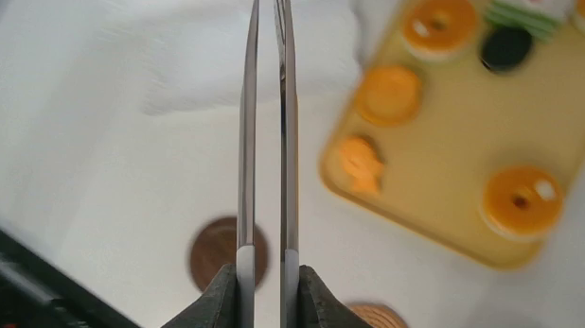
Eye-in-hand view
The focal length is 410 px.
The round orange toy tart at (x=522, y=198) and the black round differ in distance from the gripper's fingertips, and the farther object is the black round.
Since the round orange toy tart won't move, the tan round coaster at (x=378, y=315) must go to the right in the image to meet it.
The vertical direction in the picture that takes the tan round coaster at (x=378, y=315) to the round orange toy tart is up.
